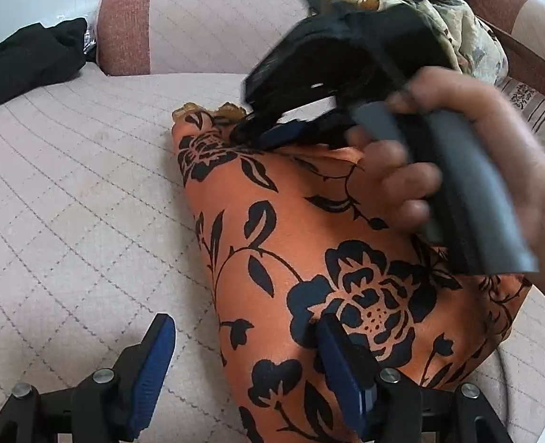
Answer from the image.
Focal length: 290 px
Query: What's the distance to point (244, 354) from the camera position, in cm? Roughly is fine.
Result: 10 centimetres.
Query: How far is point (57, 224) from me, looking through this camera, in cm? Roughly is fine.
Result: Somewhere near 17 centimetres.
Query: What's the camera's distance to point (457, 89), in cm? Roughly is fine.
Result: The depth is 10 centimetres.
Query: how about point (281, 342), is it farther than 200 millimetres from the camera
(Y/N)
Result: N
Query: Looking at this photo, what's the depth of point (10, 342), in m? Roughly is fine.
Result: Maybe 0.10 metres.
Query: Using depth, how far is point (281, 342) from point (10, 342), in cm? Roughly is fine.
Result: About 15 centimetres apart.
